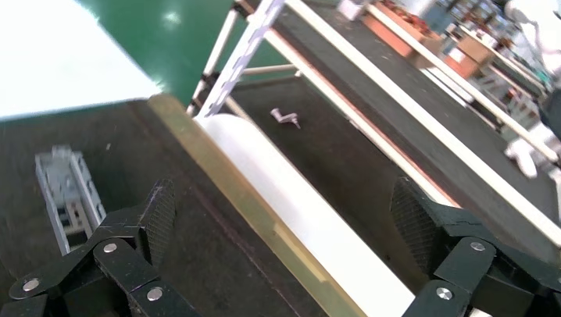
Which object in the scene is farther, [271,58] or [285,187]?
[271,58]

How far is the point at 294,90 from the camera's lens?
62.66 inches

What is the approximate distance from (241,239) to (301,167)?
0.879m

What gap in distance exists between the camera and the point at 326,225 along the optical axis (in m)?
0.497

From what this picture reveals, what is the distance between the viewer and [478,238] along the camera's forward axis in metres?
0.112

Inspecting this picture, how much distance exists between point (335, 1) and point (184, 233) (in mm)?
1348

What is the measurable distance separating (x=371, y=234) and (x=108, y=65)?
91.9 cm

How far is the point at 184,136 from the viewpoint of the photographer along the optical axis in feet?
1.285

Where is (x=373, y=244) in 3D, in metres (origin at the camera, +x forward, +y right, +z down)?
(1.110, 0.301, 0.282)

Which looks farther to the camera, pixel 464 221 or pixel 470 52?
pixel 470 52

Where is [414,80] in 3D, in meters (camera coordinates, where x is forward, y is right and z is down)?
(1.282, 0.489, -0.287)

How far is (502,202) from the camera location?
32.07 inches

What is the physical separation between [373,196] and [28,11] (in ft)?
3.761

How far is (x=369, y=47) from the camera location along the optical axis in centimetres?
127.2

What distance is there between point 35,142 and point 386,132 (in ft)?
2.457

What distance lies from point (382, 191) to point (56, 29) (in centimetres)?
116.1

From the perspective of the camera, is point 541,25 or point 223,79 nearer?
point 223,79

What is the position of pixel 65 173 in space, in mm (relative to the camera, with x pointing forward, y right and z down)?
(277, -183, 13)

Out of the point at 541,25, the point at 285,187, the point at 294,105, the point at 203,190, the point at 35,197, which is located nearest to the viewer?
the point at 35,197

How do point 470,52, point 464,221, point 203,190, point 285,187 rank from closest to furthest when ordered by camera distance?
1. point 464,221
2. point 203,190
3. point 285,187
4. point 470,52

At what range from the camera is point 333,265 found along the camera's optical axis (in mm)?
451

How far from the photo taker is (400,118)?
35.32 inches

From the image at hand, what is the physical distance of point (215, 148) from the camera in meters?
0.402
